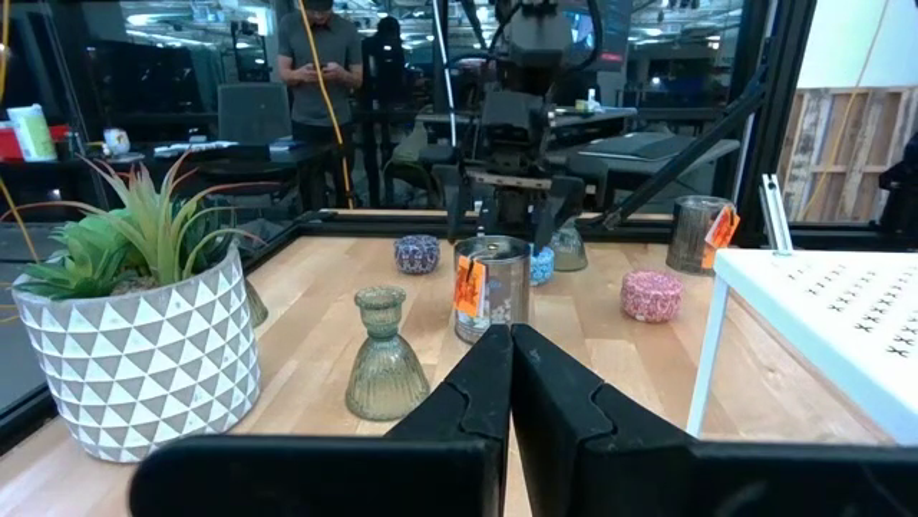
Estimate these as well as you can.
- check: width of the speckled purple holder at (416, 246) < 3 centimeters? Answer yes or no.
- no
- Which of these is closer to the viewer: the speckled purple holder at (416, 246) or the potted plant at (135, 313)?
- the potted plant
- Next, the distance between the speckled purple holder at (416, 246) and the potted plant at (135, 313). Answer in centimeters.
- 37.8 centimeters
